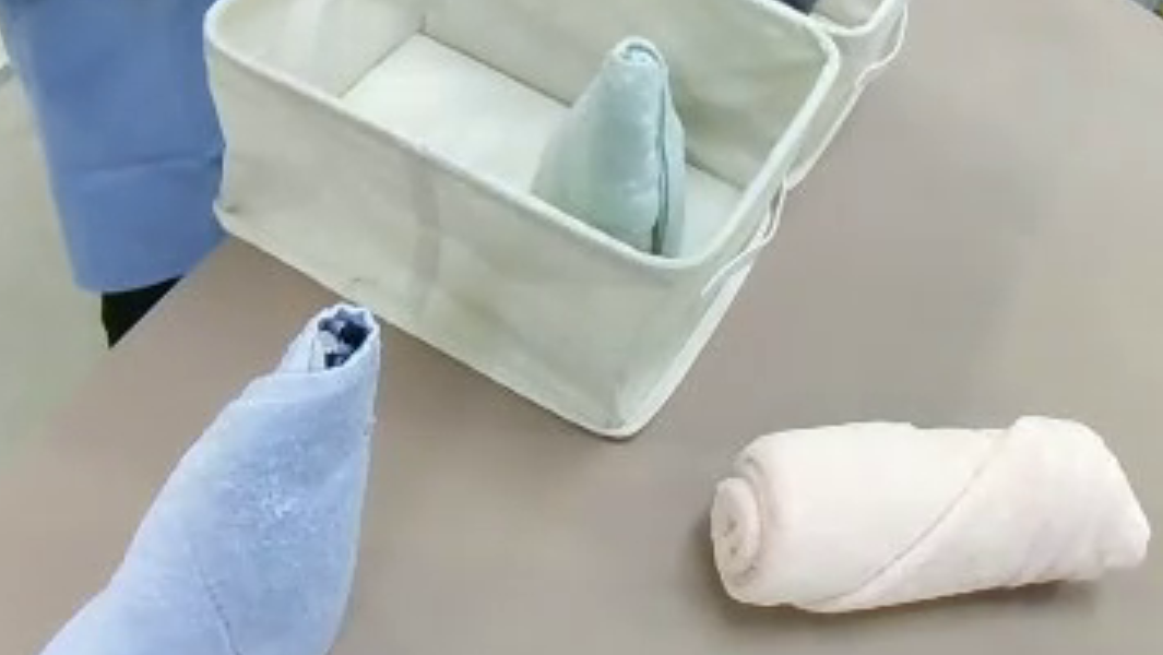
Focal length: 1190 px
**I need the pale pink rolled towel at pixel <925, 515> at the lavender-blue cone towel at pixel <204, 604>. Do I move it left or right in the picture?**
left

**Is the pale pink rolled towel at pixel <925, 515> narrow enough to go between the gripper's fingers at their full opening of 10 cm? (Y/N)**
Y

**With the lavender-blue cone towel at pixel <204, 604> as the reference, is the grey-green cone towel at pixel <617, 152> to its left or right in the image?**
right

**Relative to the grey-green cone towel at pixel <617, 152>, is the pale pink rolled towel at pixel <925, 515> up or down in the image?**
down

